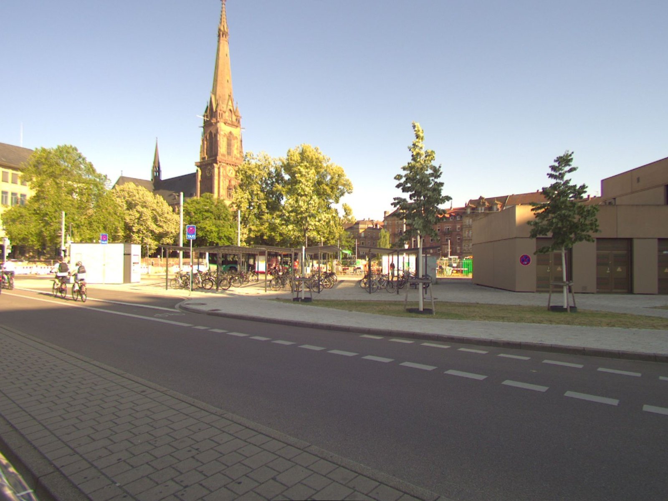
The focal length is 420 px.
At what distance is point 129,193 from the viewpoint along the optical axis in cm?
7870

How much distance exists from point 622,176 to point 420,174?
2256 cm

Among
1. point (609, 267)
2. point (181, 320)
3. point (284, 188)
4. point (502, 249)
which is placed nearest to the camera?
point (181, 320)

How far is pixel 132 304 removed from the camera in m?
15.3

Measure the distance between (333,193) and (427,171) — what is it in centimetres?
5481

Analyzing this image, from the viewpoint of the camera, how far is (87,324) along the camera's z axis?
9677 millimetres

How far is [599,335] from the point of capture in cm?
881

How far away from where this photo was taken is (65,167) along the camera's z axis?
67.1 meters

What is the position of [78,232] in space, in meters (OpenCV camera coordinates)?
(-42.58, -2.86, 67.97)

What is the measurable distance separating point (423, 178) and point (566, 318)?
6.06m

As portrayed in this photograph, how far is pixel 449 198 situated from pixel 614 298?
11.7m

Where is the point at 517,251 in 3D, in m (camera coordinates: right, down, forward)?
(9.74, 0.02, 22.42)

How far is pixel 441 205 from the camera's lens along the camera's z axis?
13533 millimetres

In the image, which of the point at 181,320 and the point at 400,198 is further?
the point at 400,198

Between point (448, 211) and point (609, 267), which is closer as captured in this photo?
point (448, 211)

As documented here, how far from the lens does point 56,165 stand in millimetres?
66446

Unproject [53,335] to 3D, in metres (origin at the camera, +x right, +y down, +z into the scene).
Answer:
(-5.46, 1.61, 7.95)

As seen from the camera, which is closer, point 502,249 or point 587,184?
point 587,184

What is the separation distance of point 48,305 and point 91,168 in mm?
66525

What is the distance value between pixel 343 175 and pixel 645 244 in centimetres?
4708

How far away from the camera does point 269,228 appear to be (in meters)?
67.0

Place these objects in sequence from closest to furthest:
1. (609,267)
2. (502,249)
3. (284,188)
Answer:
(609,267)
(502,249)
(284,188)

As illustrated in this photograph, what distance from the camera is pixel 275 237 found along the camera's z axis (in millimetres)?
65253
